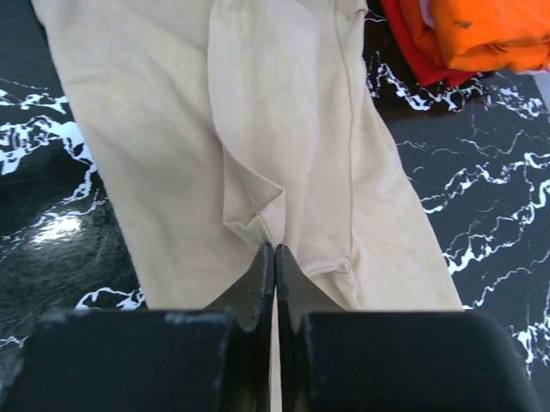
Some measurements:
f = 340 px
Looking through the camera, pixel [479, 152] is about 34.8 cm away.
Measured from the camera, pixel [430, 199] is 29.6 cm away.
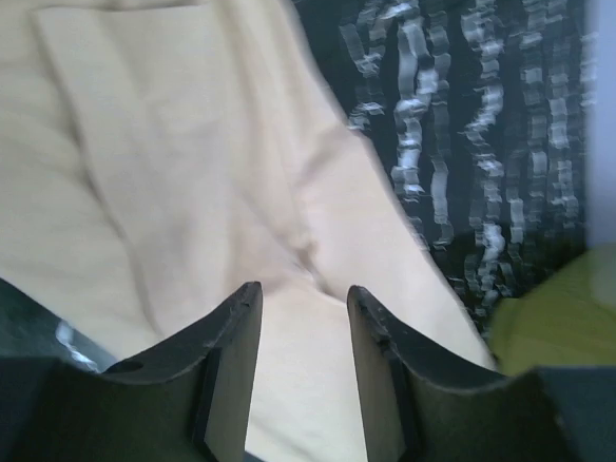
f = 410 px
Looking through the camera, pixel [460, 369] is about 7.3 cm away.
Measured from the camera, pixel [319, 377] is 31.4 cm away.
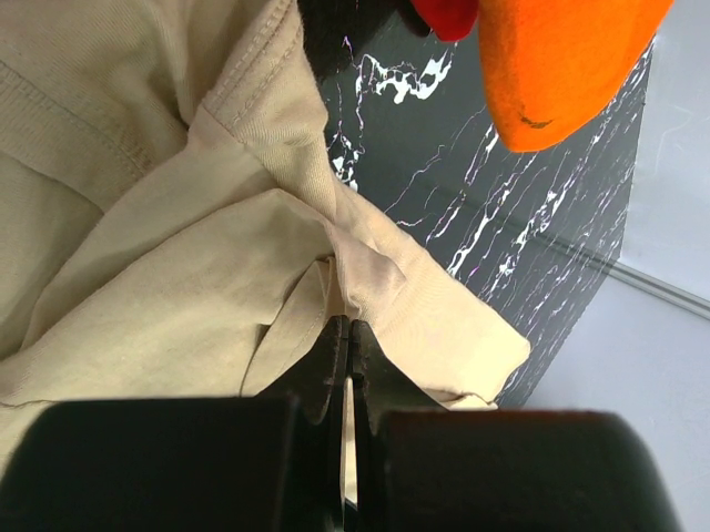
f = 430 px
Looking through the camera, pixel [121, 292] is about 13.4 cm away.
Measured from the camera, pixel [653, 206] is 68.6 cm away.
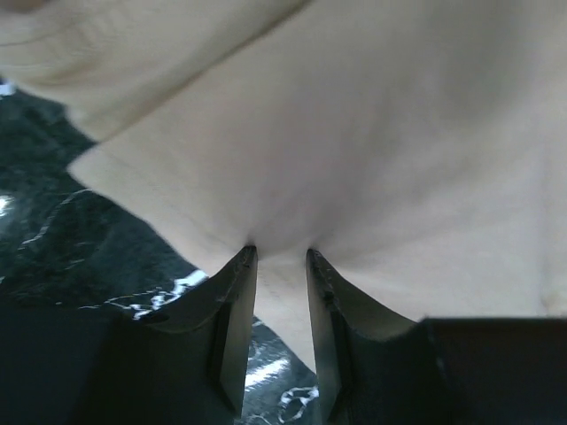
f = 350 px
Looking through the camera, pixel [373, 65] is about 11.3 cm away.
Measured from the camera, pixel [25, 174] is 13.6 cm away.
